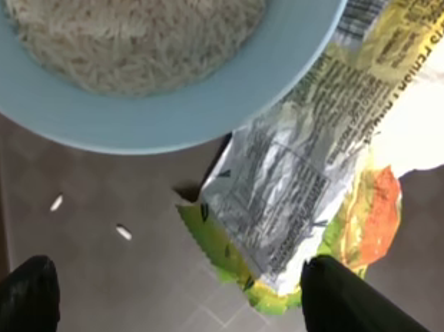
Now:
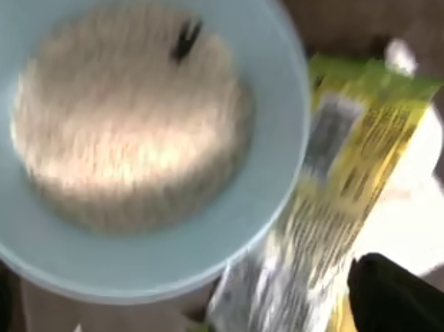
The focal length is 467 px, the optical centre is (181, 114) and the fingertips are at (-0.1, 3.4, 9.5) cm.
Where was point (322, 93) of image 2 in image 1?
out of view
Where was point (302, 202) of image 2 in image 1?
[329, 70]
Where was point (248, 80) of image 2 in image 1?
out of view
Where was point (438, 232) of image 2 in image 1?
out of view
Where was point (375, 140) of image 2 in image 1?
[426, 2]
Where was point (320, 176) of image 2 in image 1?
[353, 42]
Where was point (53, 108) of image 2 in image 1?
out of view
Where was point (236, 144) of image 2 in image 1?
[253, 5]
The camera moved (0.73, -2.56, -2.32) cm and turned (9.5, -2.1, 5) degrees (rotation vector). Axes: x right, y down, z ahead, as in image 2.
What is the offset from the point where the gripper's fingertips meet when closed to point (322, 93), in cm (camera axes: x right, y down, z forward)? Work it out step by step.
Match in image 1: out of view, so can't triangulate
Depth ~ 17.7 cm
Right of the camera = (x - centre x) * depth / focal length = (322 - 181) * 17.7 / 467 = 5.3 cm
Down from the camera = (y - centre y) * depth / focal length = (93 - 114) * 17.7 / 467 = -0.8 cm
From the fingertips = (right, down, depth) - fingertips = (5.3, -0.8, 17.7) - (-0.1, 3.4, 9.5) = (5.4, -4.2, 8.2) cm
Between the fingers? no
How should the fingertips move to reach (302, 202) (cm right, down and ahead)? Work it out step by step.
Match in image 1: (329, 70)
Lens distortion: small
Without the rotation = (329, 70) rotated by (-9.5, 2.1, -5) degrees = (346, 134)
Parallax in y = 134 - 202 = -68 px
Pixels from centre = 134 - 114 = 20 px
Depth = (focal length * move down - pixels from centre * move ahead) / parallax = (467 * (-2.56) - 20 * (-2.32)) / (-68) = (-1195.52 - (-46.4)) / (-68) = -1149.12 / (-68) = 16.9 cm
Right of the camera = (x - centre x) * depth / focal length = (302 - 181) * 16.9 / 467 = 4.4 cm
Down from the camera = (y - centre y) * depth / focal length = (202 - 114) * 16.9 / 467 = 3.2 cm
From the fingertips = (right, down, depth) - fingertips = (4.4, 3.2, 16.9) - (-0.1, 3.4, 9.5) = (4.5, -0.2, 7.4) cm
Between the fingers? no
